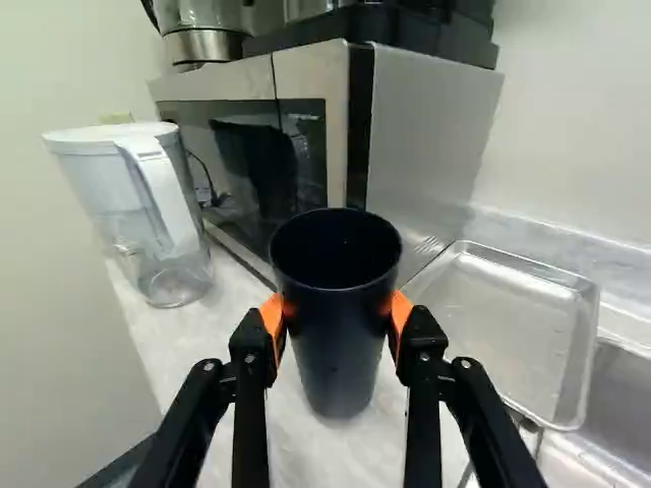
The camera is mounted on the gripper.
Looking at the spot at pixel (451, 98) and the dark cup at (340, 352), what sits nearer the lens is the dark cup at (340, 352).
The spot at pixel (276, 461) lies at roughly 23 centimetres from the camera.
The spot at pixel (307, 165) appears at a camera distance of 23 centimetres.
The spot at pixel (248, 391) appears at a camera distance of 11 centimetres.
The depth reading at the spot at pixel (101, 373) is 73 centimetres.
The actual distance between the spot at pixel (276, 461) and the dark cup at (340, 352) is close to 17 centimetres.
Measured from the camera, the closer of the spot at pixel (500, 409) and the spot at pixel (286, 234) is the spot at pixel (500, 409).
